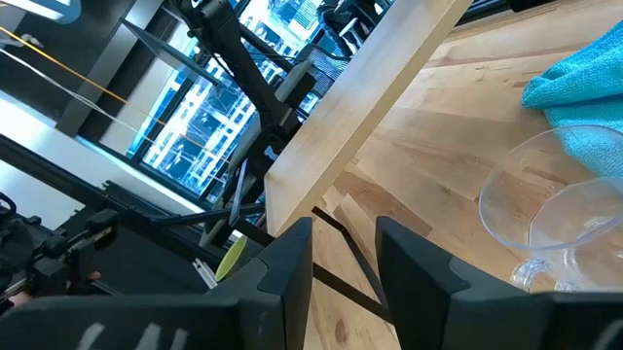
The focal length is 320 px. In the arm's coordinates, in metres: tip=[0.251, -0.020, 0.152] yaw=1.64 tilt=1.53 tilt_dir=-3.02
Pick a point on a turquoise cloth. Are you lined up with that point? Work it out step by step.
Turquoise cloth: pixel (576, 90)
Going straight down, the gripper lands: below the image
Gap right in the image ≈ 0.140 m
Gap up in the image ≈ 0.164 m
Image right, in the arm's axes = (cos(yaw), sin(yaw)) = (cos(1.64), sin(1.64)) = (-0.069, 0.998)
Image up, in the arm's axes = (-sin(yaw), cos(yaw)) = (-0.998, -0.069)
Move = gap right * image right + gap up * image up = 0.140 * (-0.069, 0.998) + 0.164 * (-0.998, -0.069) = (-0.173, 0.128) m
Target = tip + move = (0.251, -0.020) + (-0.173, 0.128) = (0.078, 0.108) m
Distance to move = sqrt((-0.173)^2 + 0.128^2) = 0.215 m
Lined up (within 0.02 m)? 0.215 >= 0.02, so no
